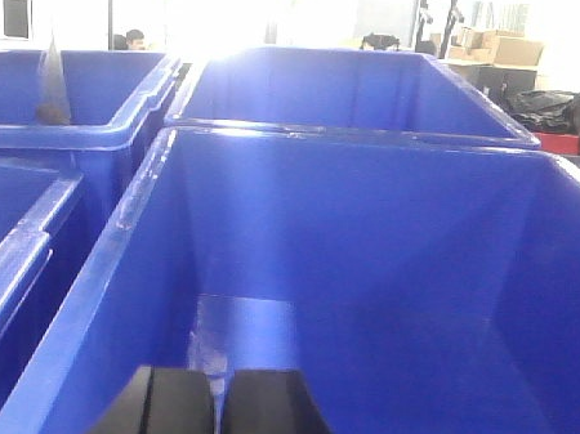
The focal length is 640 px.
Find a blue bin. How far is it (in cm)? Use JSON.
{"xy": [270, 89], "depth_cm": 96.4}
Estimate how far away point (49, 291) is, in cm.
39.6
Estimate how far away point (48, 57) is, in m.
0.703
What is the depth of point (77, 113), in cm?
79.7
